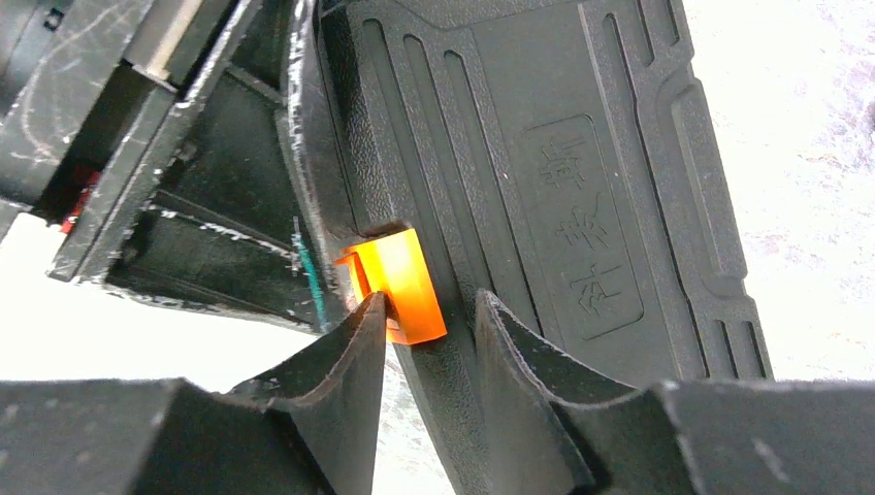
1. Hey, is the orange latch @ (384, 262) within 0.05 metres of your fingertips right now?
Yes
